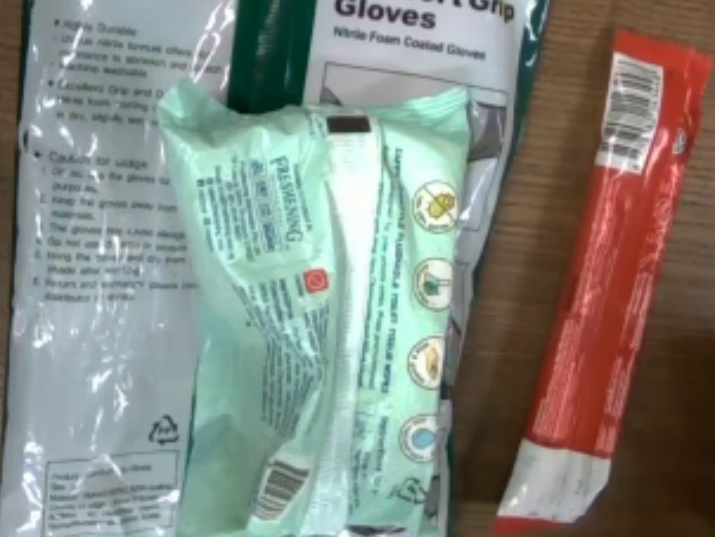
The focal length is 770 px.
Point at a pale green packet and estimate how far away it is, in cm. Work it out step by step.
Location: (313, 185)
Edges: (313, 107), (313, 533)
Size in the image = 533 - 107 = 426 px
Physical size ≈ 10.9 cm
Distance from the camera = focal length × physical size / size in the image = 770 × 10.9 / 426 = 19.7 cm
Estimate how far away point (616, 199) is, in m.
0.22
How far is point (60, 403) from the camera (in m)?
0.20
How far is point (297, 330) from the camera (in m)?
0.18
